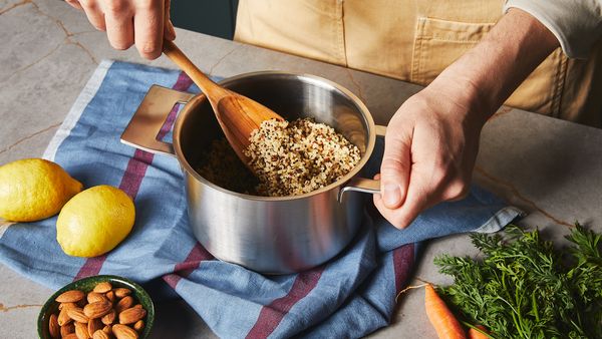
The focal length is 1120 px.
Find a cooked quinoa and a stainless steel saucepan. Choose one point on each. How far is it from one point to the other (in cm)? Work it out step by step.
Cooked quinoa: at (281, 158), depth: about 108.9 cm
Stainless steel saucepan: at (264, 216), depth: about 99.4 cm
Offset in the image plane: about 5.3 cm
Depth offset = 108.9 - 99.4 = 9.5 cm
Straight-line distance = sqrt(offset in the image plane^2 + depth offset^2) = sqrt(5.3^2 + 9.5^2) = 10.9 cm
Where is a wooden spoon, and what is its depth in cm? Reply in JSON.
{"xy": [225, 104], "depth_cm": 108.5}
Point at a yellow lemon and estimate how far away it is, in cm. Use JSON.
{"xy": [94, 221], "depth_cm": 106.3}
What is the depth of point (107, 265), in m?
1.074
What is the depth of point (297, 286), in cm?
106.0
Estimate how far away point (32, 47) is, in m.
1.342
